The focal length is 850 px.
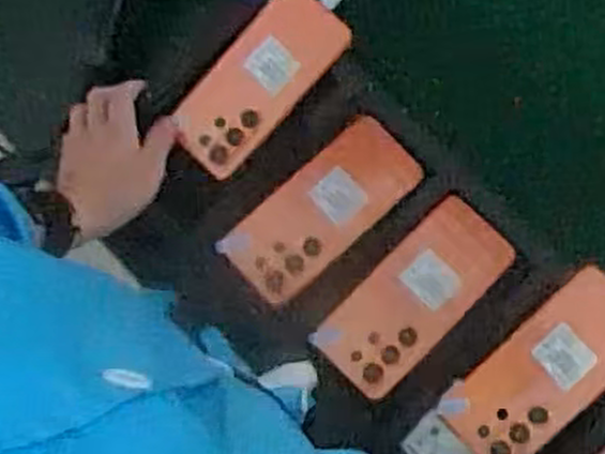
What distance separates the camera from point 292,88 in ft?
2.407

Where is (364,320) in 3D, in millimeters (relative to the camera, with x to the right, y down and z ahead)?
(50, 76, 692)

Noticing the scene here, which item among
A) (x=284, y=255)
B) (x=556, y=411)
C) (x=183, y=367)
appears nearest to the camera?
(x=183, y=367)

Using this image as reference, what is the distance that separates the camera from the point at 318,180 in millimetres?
725

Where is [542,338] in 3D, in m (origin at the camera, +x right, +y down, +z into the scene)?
(0.187, 0.088, 0.648)

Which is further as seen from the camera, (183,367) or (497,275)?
(497,275)

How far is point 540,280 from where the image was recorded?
660 mm

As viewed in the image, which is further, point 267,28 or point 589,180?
point 267,28

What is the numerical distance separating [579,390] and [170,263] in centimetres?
34.4

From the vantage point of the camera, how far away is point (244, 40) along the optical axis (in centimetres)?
74.5

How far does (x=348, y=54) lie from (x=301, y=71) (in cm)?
4.3

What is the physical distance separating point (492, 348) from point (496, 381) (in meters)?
0.026

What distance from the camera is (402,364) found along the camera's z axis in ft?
2.225

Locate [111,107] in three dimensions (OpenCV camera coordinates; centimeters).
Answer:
(-15.2, -9.7, 72.8)

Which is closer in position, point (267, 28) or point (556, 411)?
point (556, 411)

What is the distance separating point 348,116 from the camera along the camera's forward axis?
0.728 meters

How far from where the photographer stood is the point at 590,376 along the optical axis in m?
0.630

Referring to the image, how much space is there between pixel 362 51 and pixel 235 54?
0.109m

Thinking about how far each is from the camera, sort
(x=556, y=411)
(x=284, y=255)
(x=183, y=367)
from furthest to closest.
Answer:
(x=284, y=255) > (x=556, y=411) > (x=183, y=367)

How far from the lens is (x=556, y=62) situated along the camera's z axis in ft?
2.164

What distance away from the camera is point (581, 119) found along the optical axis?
658 millimetres

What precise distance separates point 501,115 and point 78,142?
0.339 metres

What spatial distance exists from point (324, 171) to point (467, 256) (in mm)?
140
